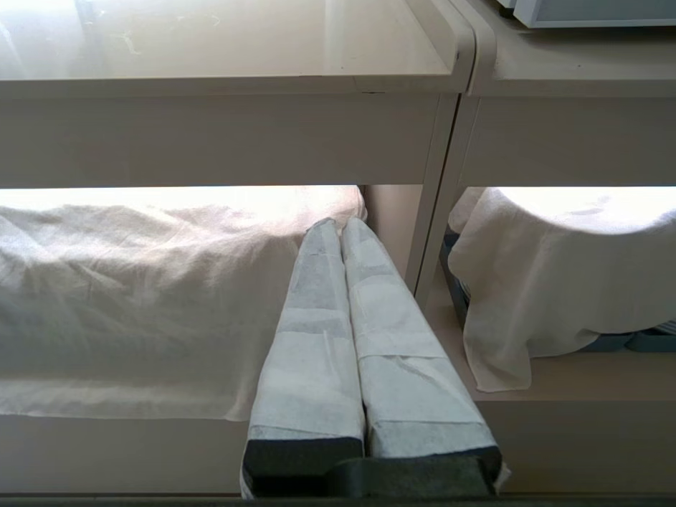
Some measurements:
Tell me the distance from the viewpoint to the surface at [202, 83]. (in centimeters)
35.1
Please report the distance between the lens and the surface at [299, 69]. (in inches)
14.3
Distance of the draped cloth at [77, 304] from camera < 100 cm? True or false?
True
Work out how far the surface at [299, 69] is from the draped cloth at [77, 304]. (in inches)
19.5
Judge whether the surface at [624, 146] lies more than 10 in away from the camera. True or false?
True
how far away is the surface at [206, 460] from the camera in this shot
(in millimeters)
801
